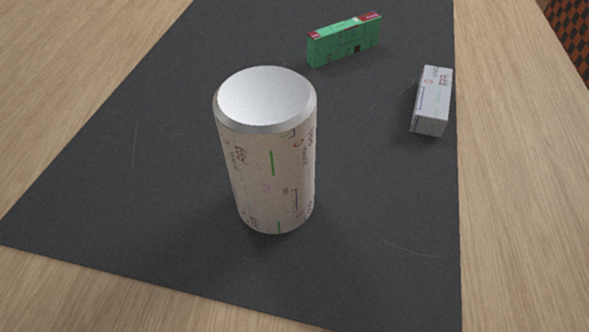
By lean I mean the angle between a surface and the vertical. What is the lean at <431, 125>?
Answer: Roughly 0 deg.
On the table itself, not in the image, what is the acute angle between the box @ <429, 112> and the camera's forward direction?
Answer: Roughly 20 deg.
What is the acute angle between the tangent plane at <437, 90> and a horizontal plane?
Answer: Roughly 0 deg.
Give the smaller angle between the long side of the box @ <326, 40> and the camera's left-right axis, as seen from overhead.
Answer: Roughly 30 deg.
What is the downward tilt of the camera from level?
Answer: Roughly 50 deg.
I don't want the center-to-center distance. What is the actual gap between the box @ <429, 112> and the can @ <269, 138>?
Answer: Roughly 126 mm.
